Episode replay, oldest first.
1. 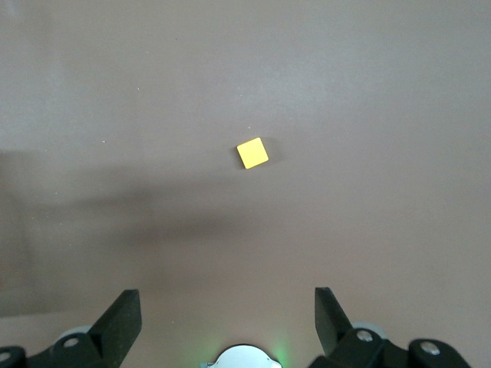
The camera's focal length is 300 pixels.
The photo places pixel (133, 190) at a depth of 66.1 cm.
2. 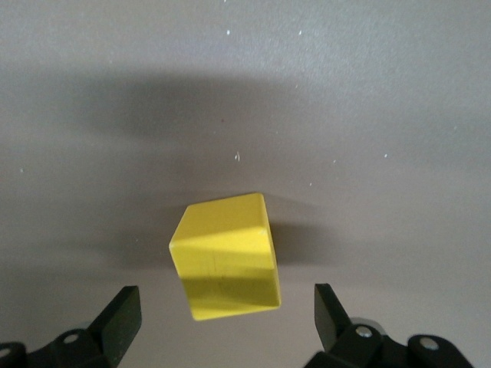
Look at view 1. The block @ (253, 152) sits 60.9 cm from the camera.
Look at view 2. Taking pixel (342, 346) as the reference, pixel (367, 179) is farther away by 8.5 cm.
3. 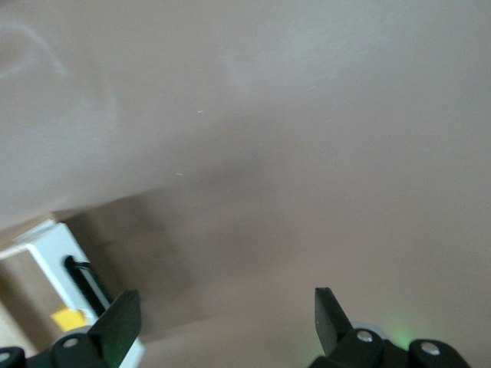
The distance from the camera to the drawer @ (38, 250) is 48.1 cm.
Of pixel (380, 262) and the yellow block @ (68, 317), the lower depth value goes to the yellow block @ (68, 317).
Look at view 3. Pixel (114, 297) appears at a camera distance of 75.3 cm.
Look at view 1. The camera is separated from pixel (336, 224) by 67.2 cm.
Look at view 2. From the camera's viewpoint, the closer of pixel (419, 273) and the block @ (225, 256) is the block @ (225, 256).
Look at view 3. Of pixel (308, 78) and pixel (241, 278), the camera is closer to pixel (308, 78).
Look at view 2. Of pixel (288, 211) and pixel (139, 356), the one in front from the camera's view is pixel (288, 211).
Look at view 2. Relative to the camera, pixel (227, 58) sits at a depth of 16.1 cm.
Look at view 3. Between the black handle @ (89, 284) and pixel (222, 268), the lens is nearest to the black handle @ (89, 284).
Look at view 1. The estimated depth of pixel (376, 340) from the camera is 10.1 cm.
